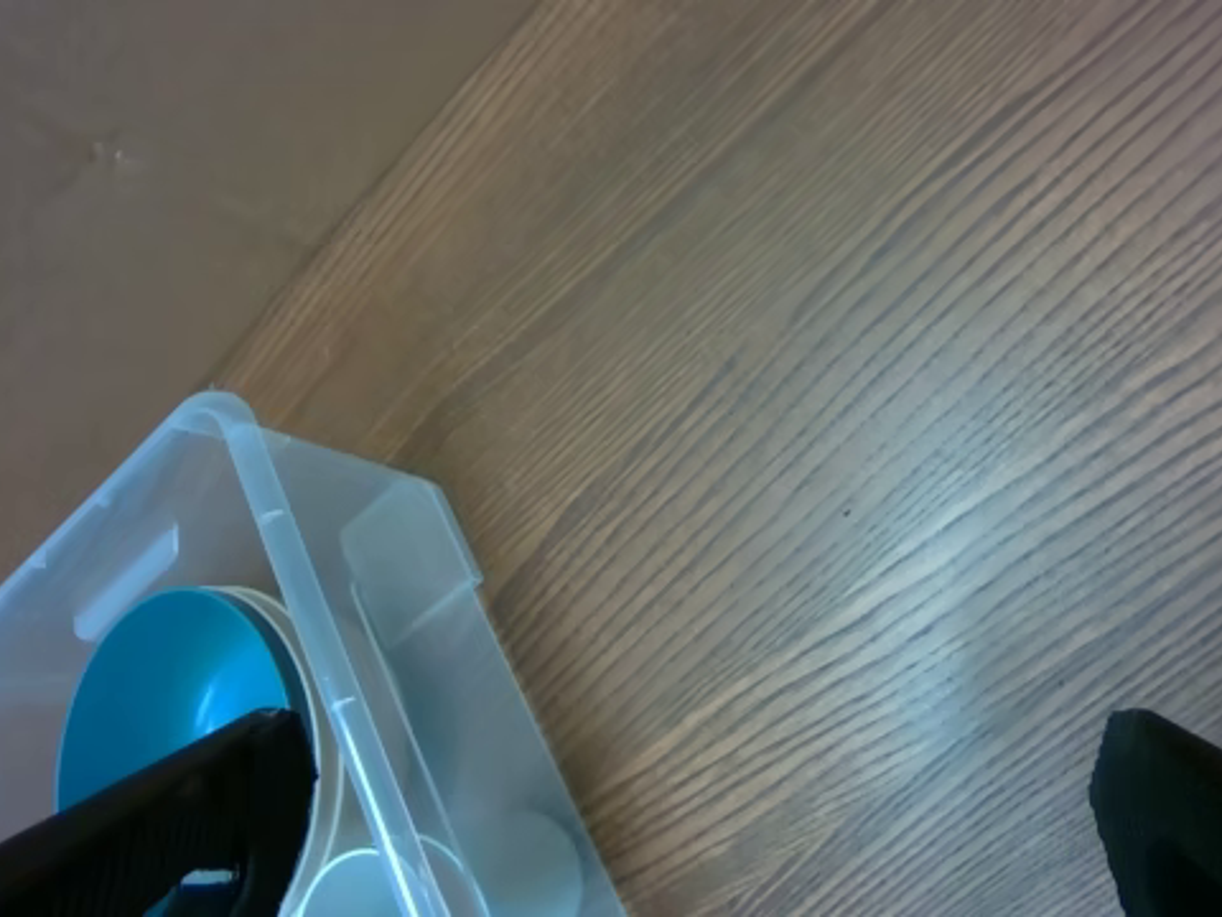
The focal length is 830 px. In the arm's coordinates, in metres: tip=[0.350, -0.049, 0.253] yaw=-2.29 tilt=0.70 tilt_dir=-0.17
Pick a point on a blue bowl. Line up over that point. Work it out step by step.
Blue bowl: pixel (192, 663)
Going straight down, the gripper lands at: (953, 635)
Gap right in the image ≈ -0.379 m
Gap up in the image ≈ -0.025 m
Image right, in the arm's axes = (cos(yaw), sin(yaw)) = (cos(-2.29), sin(-2.29)) = (-0.659, -0.752)
Image up, in the arm's axes = (-sin(yaw), cos(yaw)) = (0.752, -0.659)
Move = gap right · image right + gap up · image up = -0.379 · (-0.659, -0.752) + (-0.025) · (0.752, -0.659) = (0.231, 0.301) m
Goal = tip + move = (0.350, -0.049) + (0.231, 0.301) = (0.581, 0.252) m
Length of the move = √(0.231² + 0.301²) = 0.379 m
Lined up before moving (within 0.02 m)? 0.379 ≥ 0.02, so no
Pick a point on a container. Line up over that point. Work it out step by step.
Container: pixel (271, 510)
Going straight down, the gripper lands at: (953, 635)
Gap right in the image ≈ -0.241 m
Gap up in the image ≈ 0.046 m
Image right, in the arm's axes = (cos(yaw), sin(yaw)) = (cos(-2.29), sin(-2.29)) = (-0.659, -0.752)
Image up, in the arm's axes = (-sin(yaw), cos(yaw)) = (0.752, -0.659)
Move = gap right · image right + gap up · image up = -0.241 · (-0.659, -0.752) + 0.046 · (0.752, -0.659) = (0.193, 0.151) m
Goal = tip + move = (0.350, -0.049) + (0.193, 0.151) = (0.543, 0.102) m
Length of the move = √(0.193² + 0.151²) = 0.245 m
Lined up before moving (within 0.02 m)? 0.245 ≥ 0.02, so no
